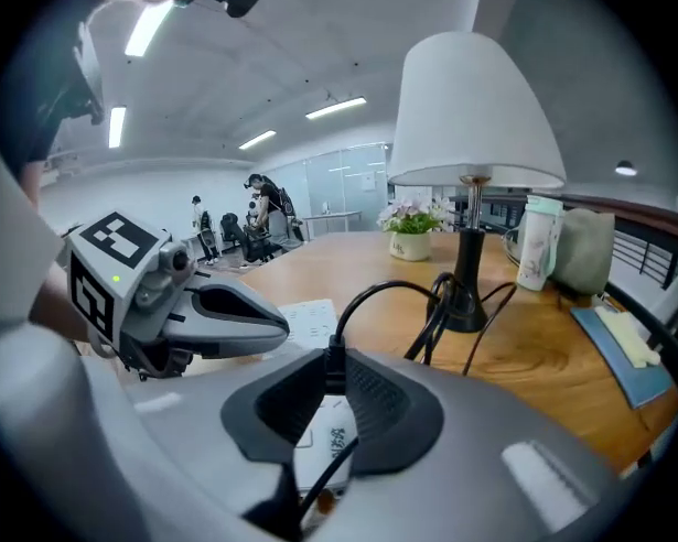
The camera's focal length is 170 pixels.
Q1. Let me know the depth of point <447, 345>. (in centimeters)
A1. 17.9 centimeters

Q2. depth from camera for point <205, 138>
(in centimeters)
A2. 291.7 centimeters

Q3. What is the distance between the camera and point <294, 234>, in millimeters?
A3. 2514 millimeters

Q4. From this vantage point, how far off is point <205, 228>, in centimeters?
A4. 335.7 centimeters

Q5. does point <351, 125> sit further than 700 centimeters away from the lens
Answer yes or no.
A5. No

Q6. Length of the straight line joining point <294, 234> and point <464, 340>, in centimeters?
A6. 257.4 centimeters

